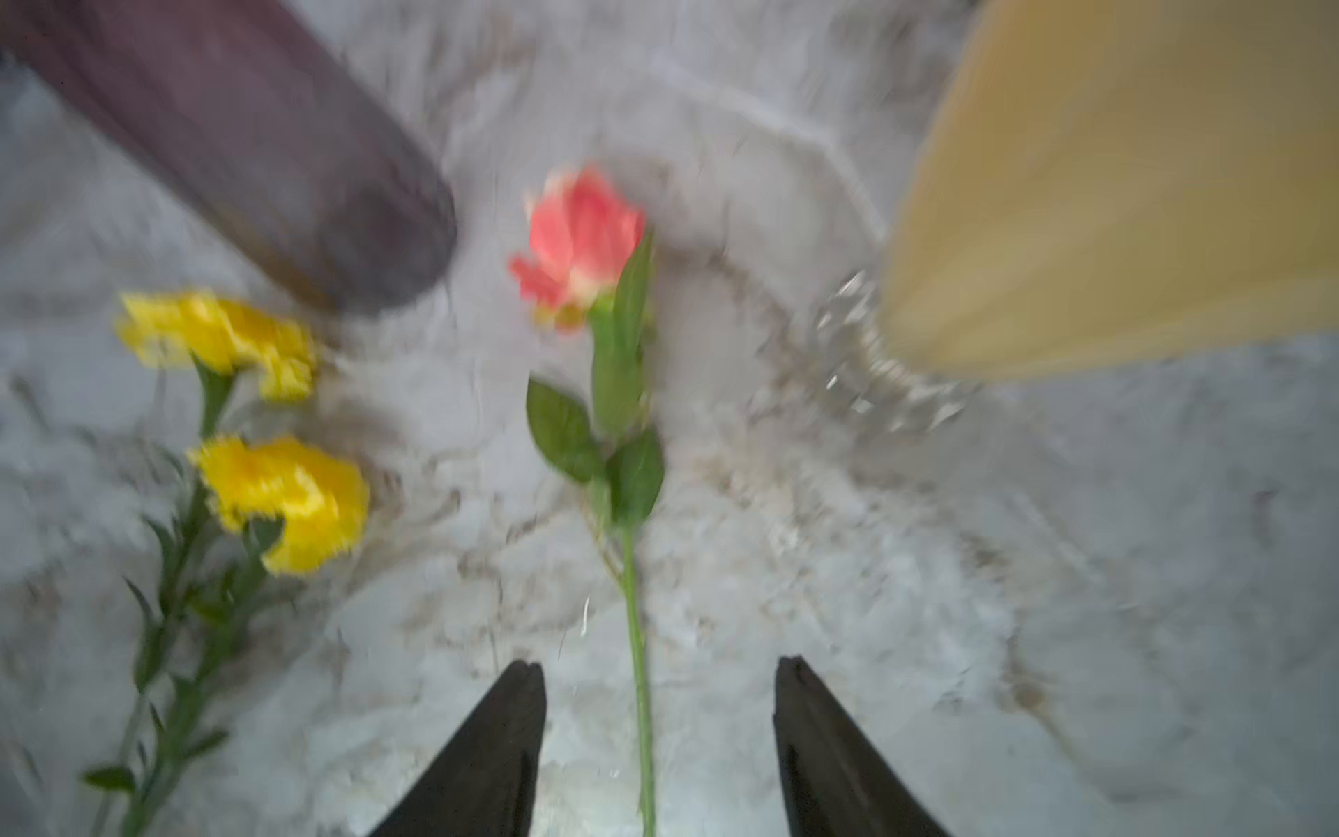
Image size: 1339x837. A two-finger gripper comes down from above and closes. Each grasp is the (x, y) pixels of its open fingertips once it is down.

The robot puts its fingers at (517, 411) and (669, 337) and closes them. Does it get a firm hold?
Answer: Yes

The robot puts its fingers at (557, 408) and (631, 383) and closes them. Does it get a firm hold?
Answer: No

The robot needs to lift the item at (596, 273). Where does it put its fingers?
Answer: [[518, 425], [677, 416]]

